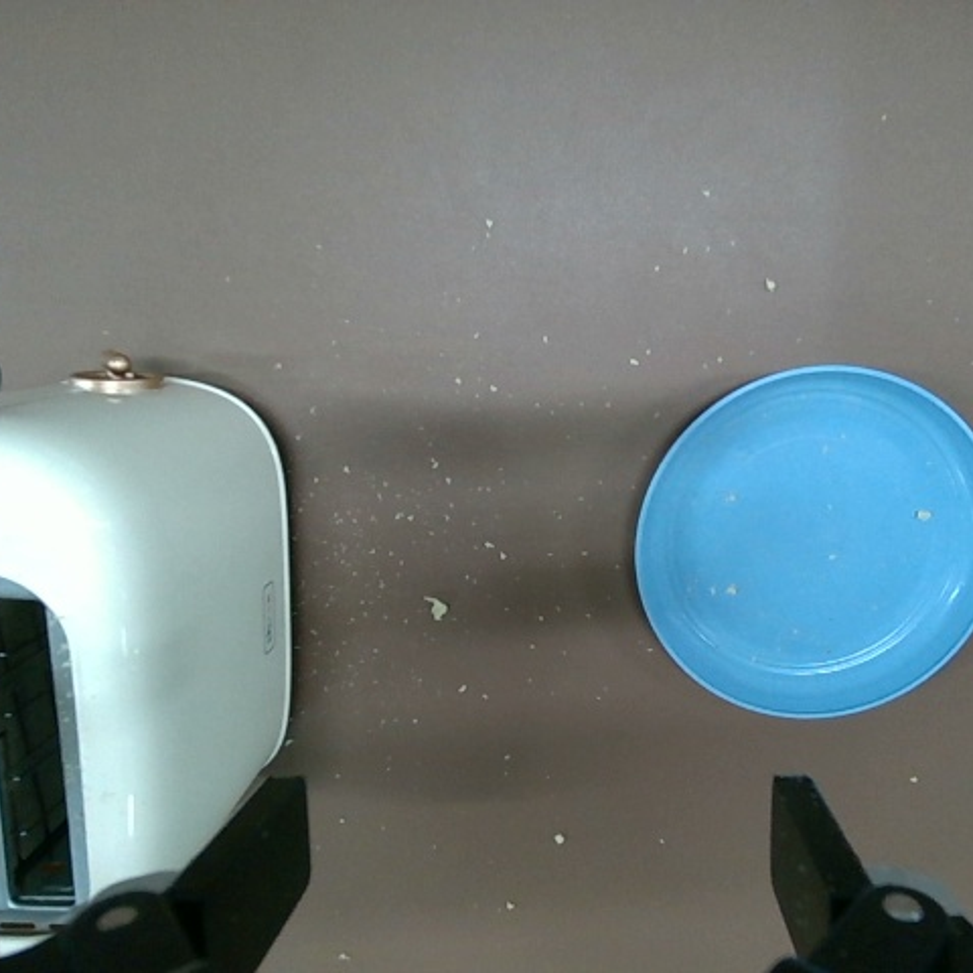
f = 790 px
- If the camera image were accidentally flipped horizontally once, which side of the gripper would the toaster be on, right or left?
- Right
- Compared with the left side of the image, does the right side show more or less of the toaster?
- Less
